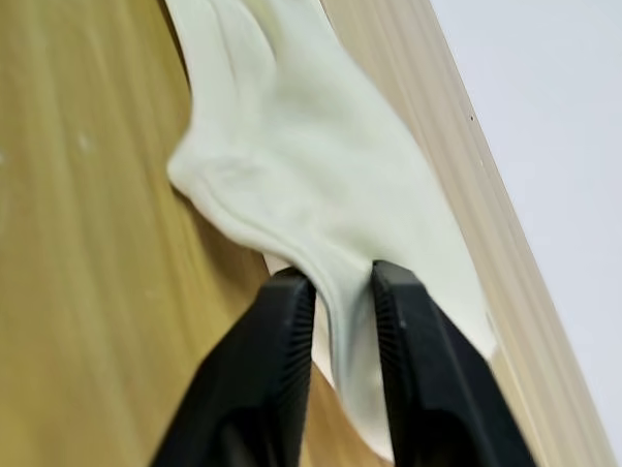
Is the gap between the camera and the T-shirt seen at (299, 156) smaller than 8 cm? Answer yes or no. No
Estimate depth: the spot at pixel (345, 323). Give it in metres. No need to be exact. 0.08
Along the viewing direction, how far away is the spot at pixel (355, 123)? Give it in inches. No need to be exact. 5
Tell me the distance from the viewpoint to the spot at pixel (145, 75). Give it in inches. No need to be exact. 5
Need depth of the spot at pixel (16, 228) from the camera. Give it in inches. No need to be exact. 3
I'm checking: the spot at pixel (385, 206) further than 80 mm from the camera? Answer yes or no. Yes
